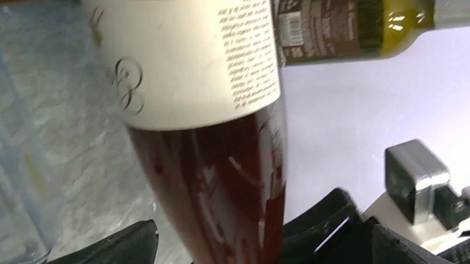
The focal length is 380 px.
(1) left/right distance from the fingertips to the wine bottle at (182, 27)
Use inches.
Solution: Should be 1.0 inches left.
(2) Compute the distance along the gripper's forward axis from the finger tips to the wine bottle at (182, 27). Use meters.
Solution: That'd be 0.040 meters.
